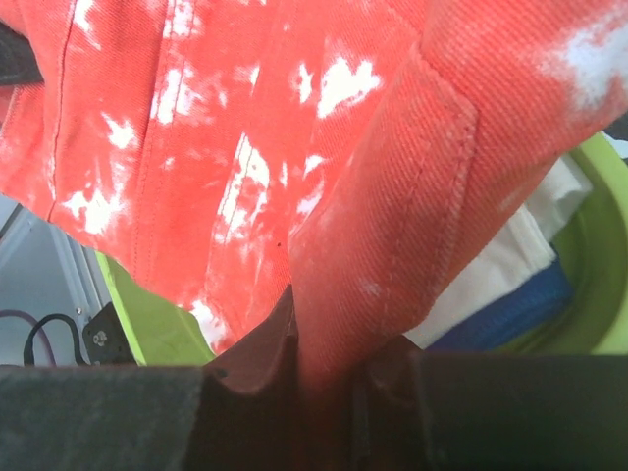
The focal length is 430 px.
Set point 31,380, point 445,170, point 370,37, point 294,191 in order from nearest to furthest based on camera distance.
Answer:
point 31,380
point 445,170
point 370,37
point 294,191

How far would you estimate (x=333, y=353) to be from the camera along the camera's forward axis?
0.279 ft

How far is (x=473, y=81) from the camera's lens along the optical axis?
6.3cm

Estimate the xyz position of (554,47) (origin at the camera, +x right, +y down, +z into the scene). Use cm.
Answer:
(3.5, -2.7, 6.0)

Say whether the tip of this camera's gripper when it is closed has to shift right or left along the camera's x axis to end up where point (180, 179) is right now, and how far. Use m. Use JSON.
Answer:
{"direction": "left", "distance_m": 0.064}

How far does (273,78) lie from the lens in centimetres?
16.2

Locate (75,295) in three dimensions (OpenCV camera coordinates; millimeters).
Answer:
(-266, 67, 482)

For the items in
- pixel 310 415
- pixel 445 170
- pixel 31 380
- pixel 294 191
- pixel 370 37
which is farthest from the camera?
pixel 294 191

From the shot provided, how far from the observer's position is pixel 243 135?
0.180m

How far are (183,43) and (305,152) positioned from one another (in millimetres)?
68

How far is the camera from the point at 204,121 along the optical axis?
18.0 centimetres

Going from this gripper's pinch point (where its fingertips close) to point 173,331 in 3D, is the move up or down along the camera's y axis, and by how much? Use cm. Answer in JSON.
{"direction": "down", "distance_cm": 4.5}

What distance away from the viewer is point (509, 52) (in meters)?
0.061

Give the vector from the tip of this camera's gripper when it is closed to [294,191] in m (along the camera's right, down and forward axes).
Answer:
(-0.012, -0.037, 0.008)

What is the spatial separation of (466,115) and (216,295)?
16.5 cm

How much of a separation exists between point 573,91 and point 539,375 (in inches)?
1.89

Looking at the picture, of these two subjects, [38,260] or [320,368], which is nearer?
[320,368]

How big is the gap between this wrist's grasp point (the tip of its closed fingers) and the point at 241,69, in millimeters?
95

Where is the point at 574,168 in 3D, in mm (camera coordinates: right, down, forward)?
(104, -27, 164)

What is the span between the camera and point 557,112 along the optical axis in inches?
2.48

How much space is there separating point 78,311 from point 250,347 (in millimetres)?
461

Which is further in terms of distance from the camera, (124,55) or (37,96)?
(37,96)

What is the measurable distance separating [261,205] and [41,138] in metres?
0.106

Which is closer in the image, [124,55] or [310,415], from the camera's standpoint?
[310,415]

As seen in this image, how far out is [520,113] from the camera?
63 mm

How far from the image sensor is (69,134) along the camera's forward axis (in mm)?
180
